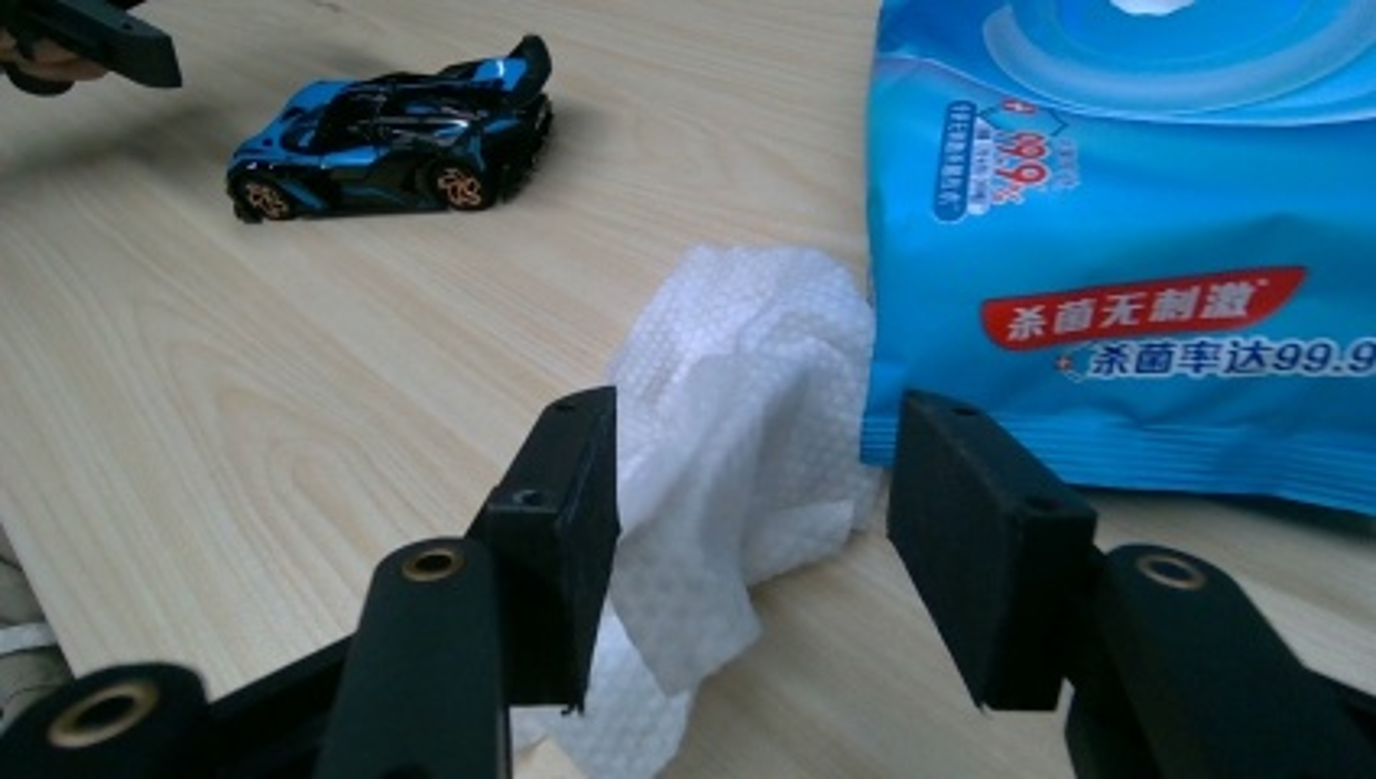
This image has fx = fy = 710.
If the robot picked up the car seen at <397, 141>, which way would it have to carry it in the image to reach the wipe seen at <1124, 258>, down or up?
down
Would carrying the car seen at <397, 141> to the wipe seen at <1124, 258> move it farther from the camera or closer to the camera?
closer
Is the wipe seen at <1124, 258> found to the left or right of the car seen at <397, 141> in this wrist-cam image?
right
